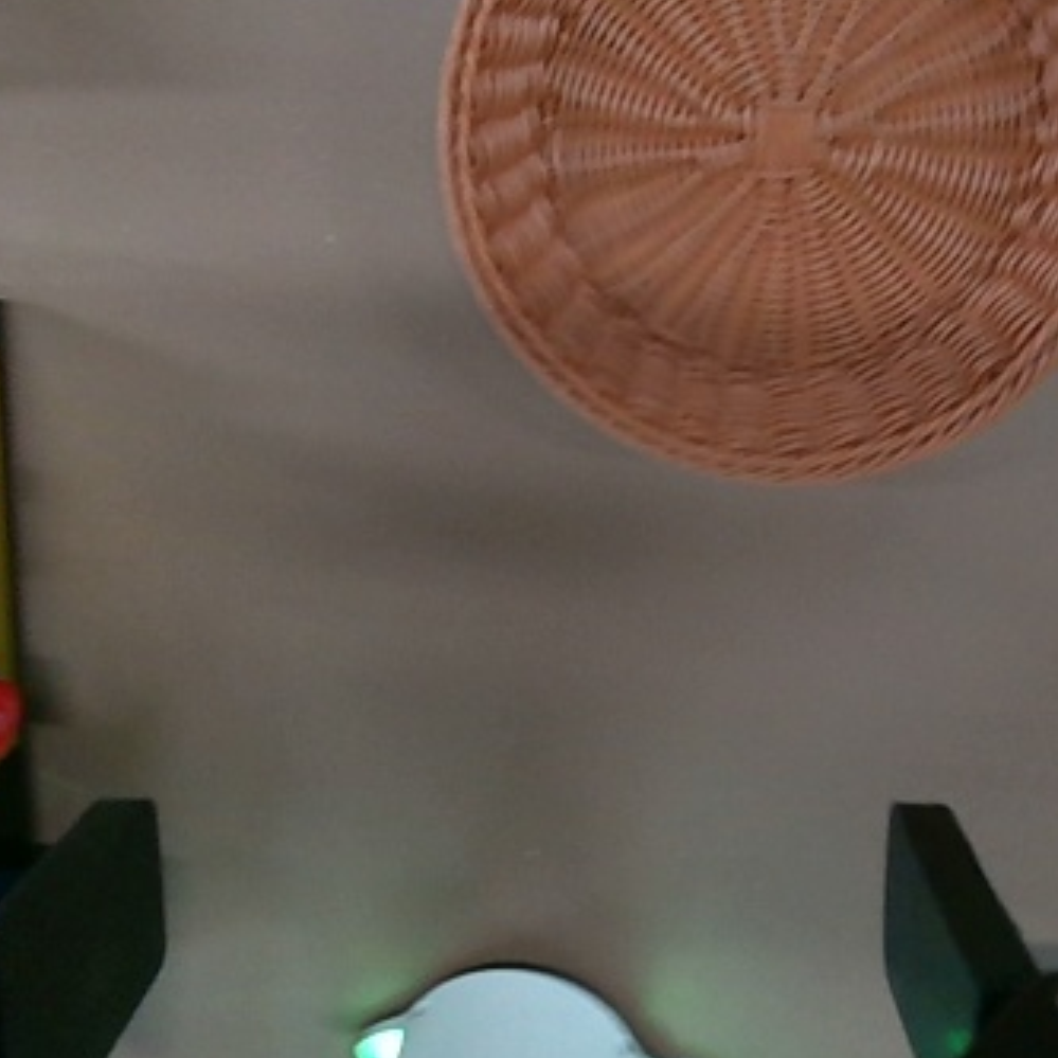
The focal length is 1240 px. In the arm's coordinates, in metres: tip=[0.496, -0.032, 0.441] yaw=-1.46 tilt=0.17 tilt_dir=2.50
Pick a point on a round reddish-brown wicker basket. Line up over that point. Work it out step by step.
Round reddish-brown wicker basket: pixel (802, 93)
Spot straight below the gripper: (697, 278)
Offset right in the image ≈ 0.047 m
Offset up in the image ≈ 0.083 m
Image right, in the arm's axes = (cos(yaw), sin(yaw)) = (cos(-1.46), sin(-1.46)) = (0.111, -0.994)
Image up, in the arm's axes = (-sin(yaw), cos(yaw)) = (0.994, 0.111)
Move = offset right × image right + offset up × image up = 0.047 × (0.111, -0.994) + 0.083 × (0.994, 0.111) = (0.088, -0.038) m
Target = tip + move = (0.496, -0.032) + (0.088, -0.038) = (0.584, -0.070) m
Distance to move = √(0.088² + (-0.038)²) = 0.096 m
Already lined up (within 0.02 m)? 0.096 ≥ 0.02, so no
